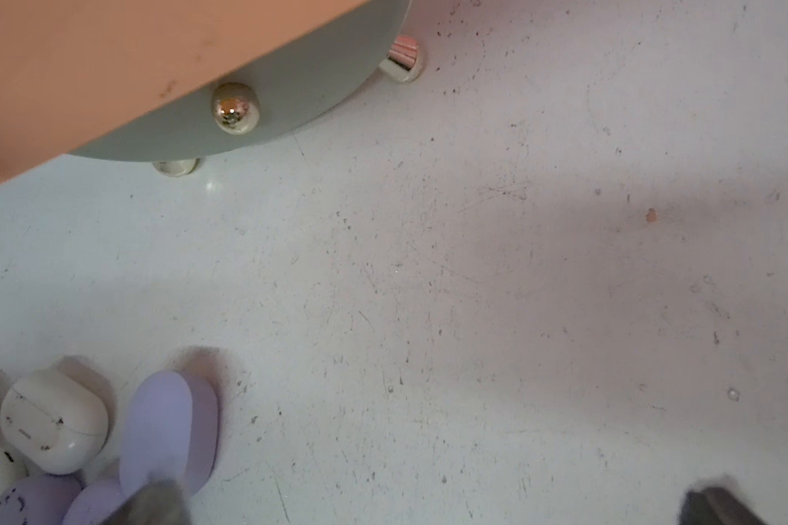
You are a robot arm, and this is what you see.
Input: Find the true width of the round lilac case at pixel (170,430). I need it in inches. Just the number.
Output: 2.0
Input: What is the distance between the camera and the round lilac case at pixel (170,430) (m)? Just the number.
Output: 0.253
